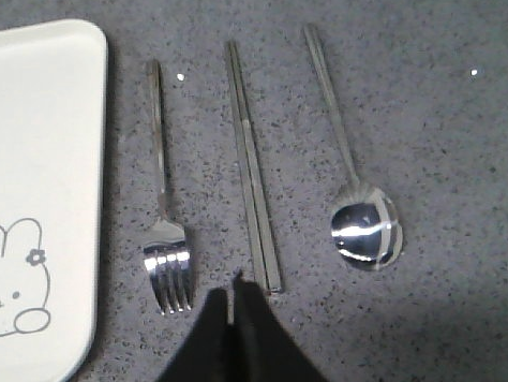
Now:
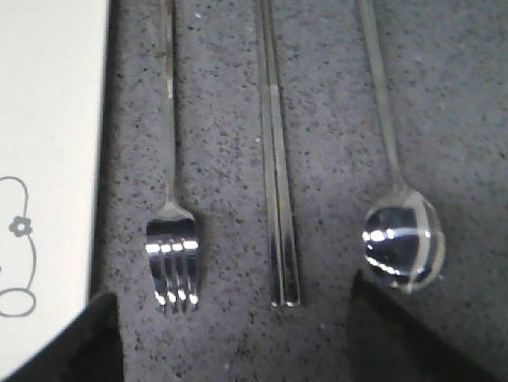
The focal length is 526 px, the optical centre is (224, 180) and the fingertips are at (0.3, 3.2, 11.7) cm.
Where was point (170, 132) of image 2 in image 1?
[161, 167]
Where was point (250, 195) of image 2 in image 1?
[232, 209]
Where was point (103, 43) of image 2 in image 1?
[102, 106]
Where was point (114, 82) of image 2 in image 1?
[112, 134]
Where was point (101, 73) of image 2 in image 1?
[100, 129]
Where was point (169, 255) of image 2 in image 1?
[165, 266]
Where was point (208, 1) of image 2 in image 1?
[188, 65]
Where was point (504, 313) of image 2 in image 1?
[462, 276]
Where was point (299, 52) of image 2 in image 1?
[265, 93]
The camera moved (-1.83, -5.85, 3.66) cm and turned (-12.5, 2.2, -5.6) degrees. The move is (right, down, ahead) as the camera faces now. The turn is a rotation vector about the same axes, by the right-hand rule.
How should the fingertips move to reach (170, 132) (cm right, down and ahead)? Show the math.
Same point in image 1: (161, 167)
Lens distortion: small
Without the rotation = (161, 167) rotated by (12.5, -2.2, 5.6) degrees = (145, 42)
Shift in y = 42 - 132 = -90 px
Pixels from centre = 42 - 180 = -138 px
Depth = (focal length * move down - pixels from centre * move ahead) / shift = (526 * (-5.85) - (-138) * 3.66) / (-90) = (-3077.1 - (-505.08)) / (-90) = -2572.02 / (-90) = 28.6 cm
Right of the camera = (x - centre x) * depth / focal length = (170 - 224) * 28.6 / 526 = -2.9 cm
Down from the camera = (y - centre y) * depth / focal length = (132 - 180) * 28.6 / 526 = -2.6 cm
From the fingertips = (right, down, depth) - fingertips = (-2.9, -2.6, 28.6) - (0.3, 3.2, 11.7) = (-3.2, -5.8, 16.9) cm
Would closing now pinch that exact spot? no
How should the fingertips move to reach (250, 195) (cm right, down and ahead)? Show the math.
Same point in image 1: (232, 209)
Lens distortion: small
Without the rotation = (232, 209) rotated by (12.5, -2.2, 5.6) degrees = (214, 93)
Shift in y = 93 - 195 = -102 px
Pixels from centre = 93 - 180 = -87 px
Depth = (focal length * move down - pixels from centre * move ahead) / shift = (526 * (-5.85) - (-87) * 3.66) / (-102) = (-3077.1 - (-318.42)) / (-102) = -2758.68 / (-102) = 27.0 cm
Right of the camera = (x - centre x) * depth / focal length = (250 - 224) * 27.0 / 526 = 1.3 cm
Down from the camera = (y - centre y) * depth / focal length = (195 - 180) * 27.0 / 526 = 0.8 cm
From the fingertips = (right, down, depth) - fingertips = (1.3, 0.8, 27.0) - (0.3, 3.2, 11.7) = (1.0, -2.4, 15.3) cm
Would closing now pinch that exact spot? no
